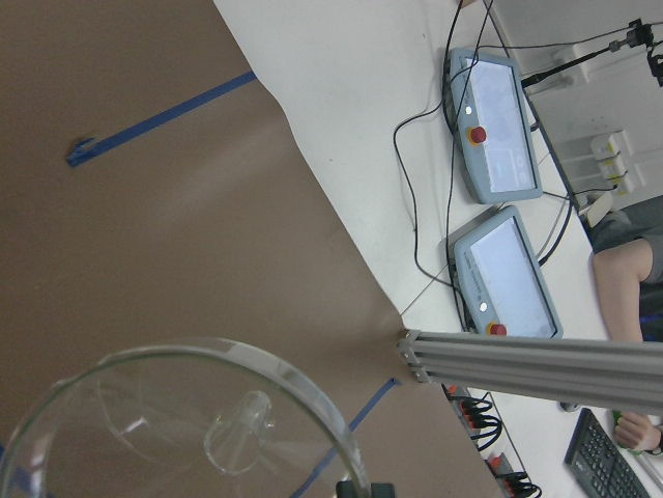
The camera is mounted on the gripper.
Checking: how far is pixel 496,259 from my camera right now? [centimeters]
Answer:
88.6 centimeters.
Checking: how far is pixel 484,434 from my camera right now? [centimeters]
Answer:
77.1 centimeters.
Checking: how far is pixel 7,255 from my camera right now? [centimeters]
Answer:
38.2 centimeters.
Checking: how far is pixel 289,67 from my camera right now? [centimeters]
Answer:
69.1 centimeters.
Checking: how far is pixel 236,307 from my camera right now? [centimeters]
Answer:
49.3 centimeters.
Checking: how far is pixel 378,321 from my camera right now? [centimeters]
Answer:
60.2 centimeters.
